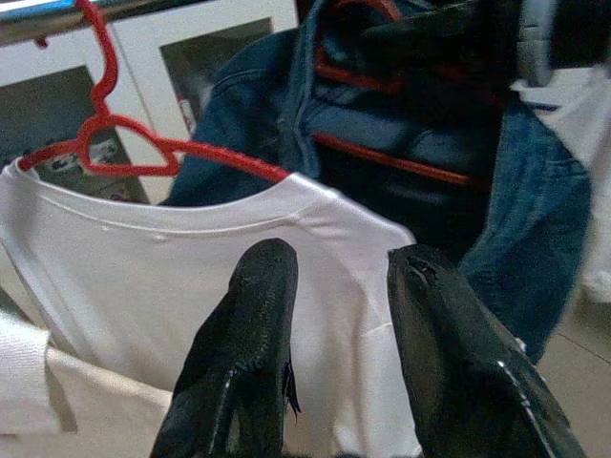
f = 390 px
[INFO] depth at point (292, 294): 3.4 in
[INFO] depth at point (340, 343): 10.2 in
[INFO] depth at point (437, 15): 8.9 in
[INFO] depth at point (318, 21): 11.4 in
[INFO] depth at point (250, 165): 8.3 in
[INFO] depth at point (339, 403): 11.2 in
